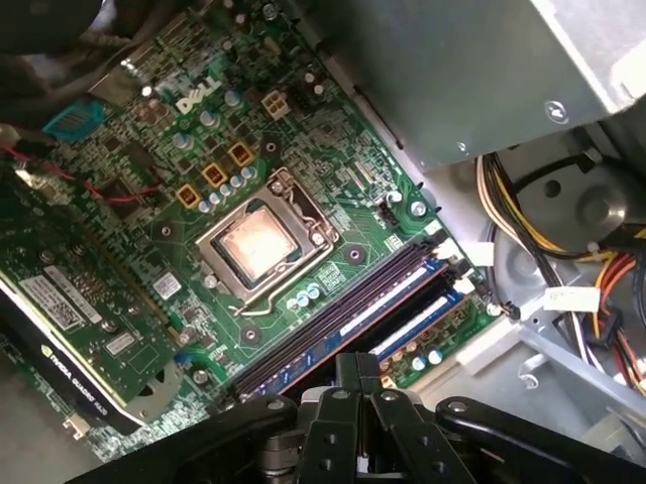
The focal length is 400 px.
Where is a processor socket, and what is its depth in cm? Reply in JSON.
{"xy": [277, 234], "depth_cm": 21.7}
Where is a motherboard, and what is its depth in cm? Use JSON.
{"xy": [209, 239], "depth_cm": 21.9}
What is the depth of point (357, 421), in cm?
9.6
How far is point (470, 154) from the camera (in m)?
0.151
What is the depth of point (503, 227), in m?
0.226
